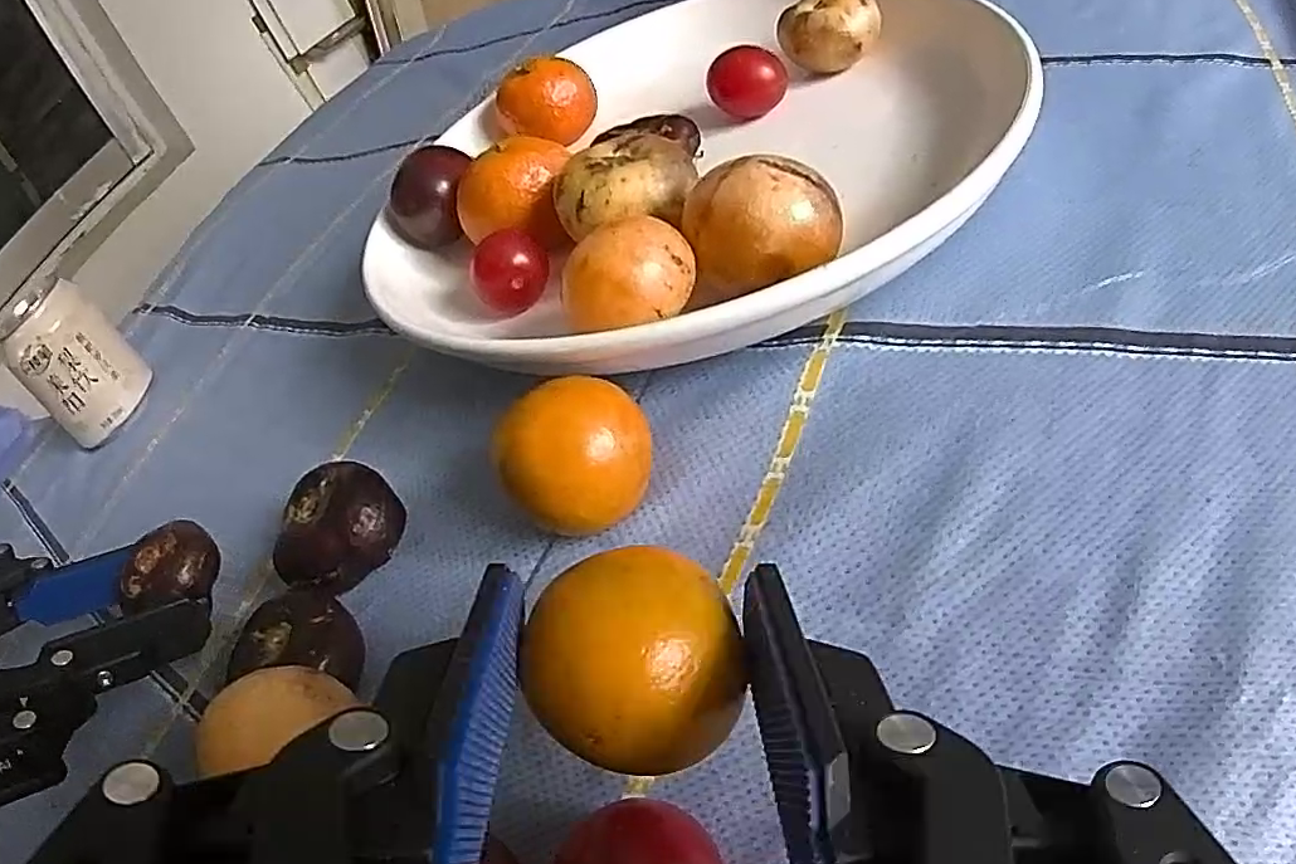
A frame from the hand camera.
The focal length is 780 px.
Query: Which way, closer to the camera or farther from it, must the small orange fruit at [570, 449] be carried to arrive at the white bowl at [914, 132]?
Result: farther
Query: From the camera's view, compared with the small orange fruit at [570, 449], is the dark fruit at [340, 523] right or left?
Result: left
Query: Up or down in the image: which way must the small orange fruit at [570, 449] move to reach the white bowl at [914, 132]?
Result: up
